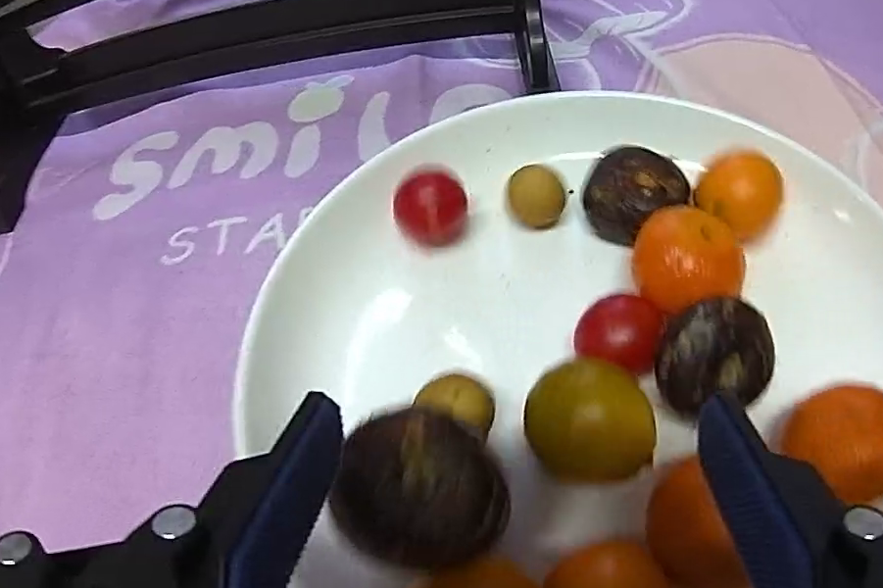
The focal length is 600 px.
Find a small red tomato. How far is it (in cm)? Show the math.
Pixel: (430, 206)
Edges: (430, 169), (430, 248)
Span in the image = 248 - 169 = 79 px
Real span ≈ 3.1 cm
Distance from the camera = focal length * real span / span in the image = 600 * 3.1 / 79 = 23.5 cm
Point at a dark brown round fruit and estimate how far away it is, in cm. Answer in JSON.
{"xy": [420, 498], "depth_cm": 12.4}
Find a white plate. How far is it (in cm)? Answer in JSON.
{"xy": [332, 312], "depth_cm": 21.6}
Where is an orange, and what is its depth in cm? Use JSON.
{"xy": [741, 194], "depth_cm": 22.5}
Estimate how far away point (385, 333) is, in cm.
22.0
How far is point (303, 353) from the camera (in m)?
0.202
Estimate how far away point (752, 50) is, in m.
0.318
